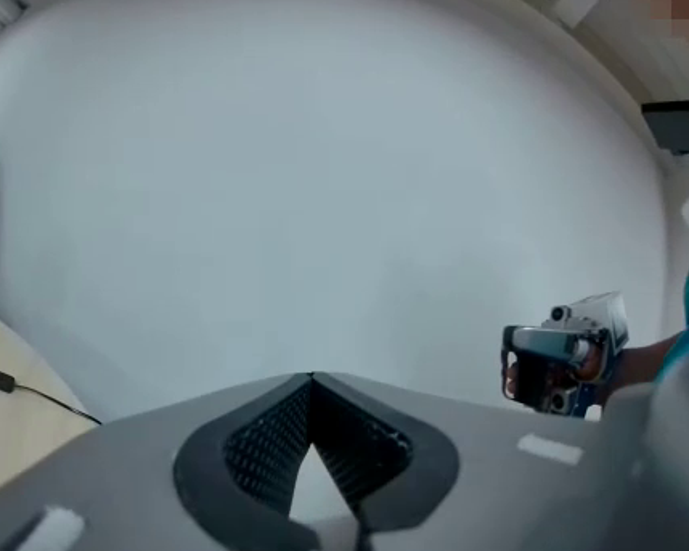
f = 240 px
From this vantage point, how far off is the surface at <384, 405>?
82mm.
From this vantage point, how far off is the surface at <358, 469>?
82mm.
Depth of the surface at <339, 461> from the viewer?
92mm.
What is the depth value of the surface at <391, 418>?
74mm.
From where this photo was taken, how far away is the surface at <352, 407>?
84mm.
